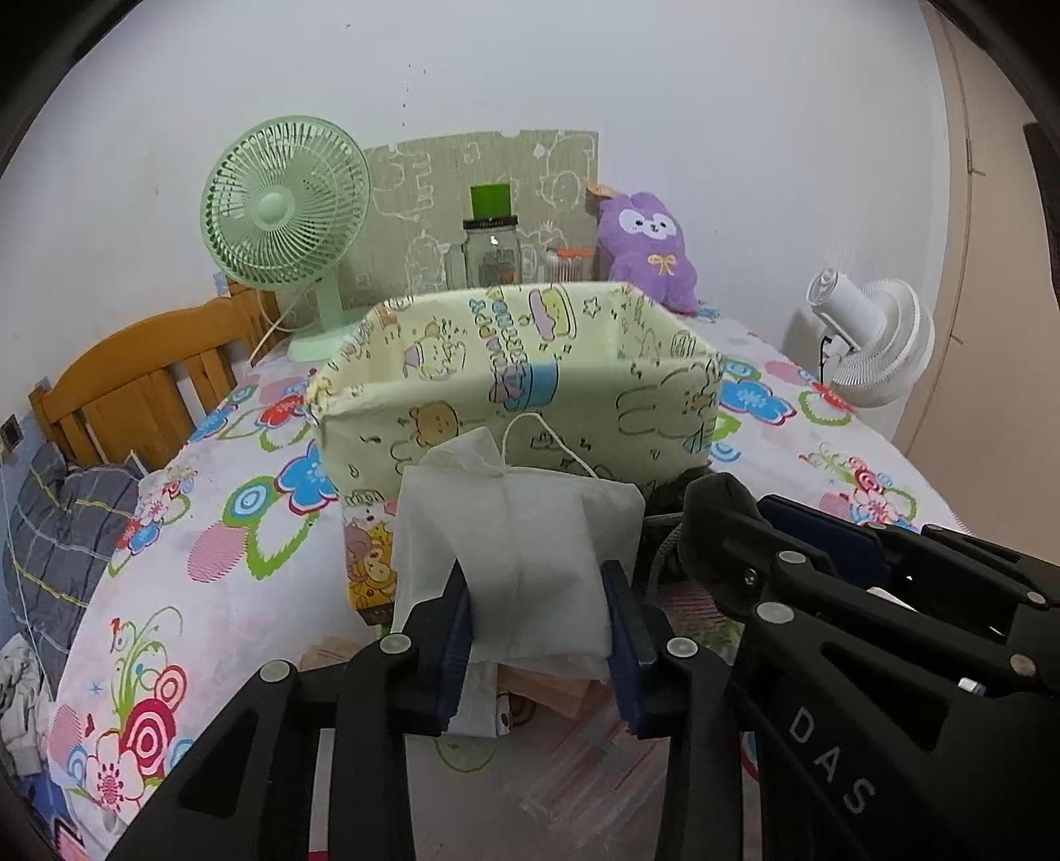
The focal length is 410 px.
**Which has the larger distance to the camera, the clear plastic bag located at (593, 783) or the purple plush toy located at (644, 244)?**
purple plush toy

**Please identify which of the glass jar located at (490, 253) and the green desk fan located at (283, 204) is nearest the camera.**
green desk fan

